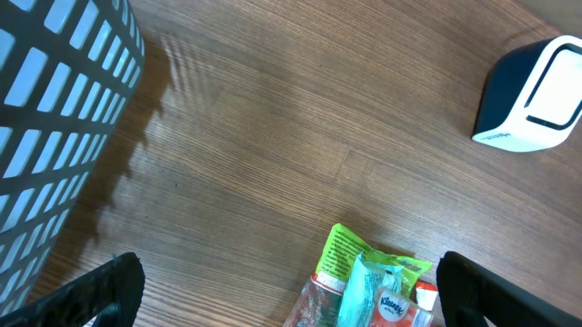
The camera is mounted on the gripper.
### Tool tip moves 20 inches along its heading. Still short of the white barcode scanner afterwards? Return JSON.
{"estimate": false}

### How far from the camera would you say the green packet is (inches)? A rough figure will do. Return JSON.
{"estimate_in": 13}

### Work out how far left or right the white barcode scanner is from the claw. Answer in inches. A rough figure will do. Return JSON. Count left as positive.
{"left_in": -11}

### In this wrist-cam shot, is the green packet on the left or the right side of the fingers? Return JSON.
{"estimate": "right"}

